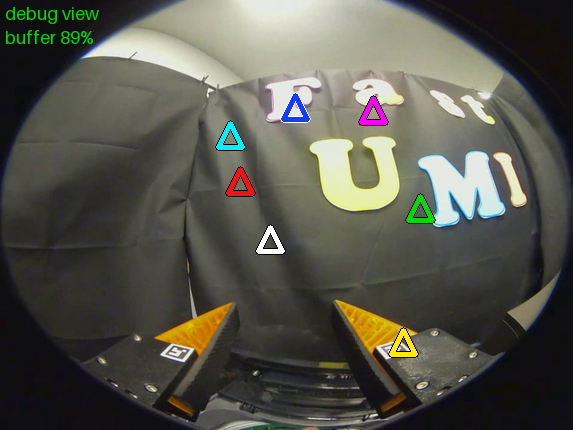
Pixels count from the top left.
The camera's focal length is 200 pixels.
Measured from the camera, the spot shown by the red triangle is sixty-eight centimetres away.
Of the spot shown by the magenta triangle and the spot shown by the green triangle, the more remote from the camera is the spot shown by the magenta triangle.
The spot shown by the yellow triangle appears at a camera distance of six centimetres.
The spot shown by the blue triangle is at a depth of seventy-five centimetres.
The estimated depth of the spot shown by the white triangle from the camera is sixty-three centimetres.
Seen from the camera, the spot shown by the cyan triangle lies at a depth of seventy-five centimetres.
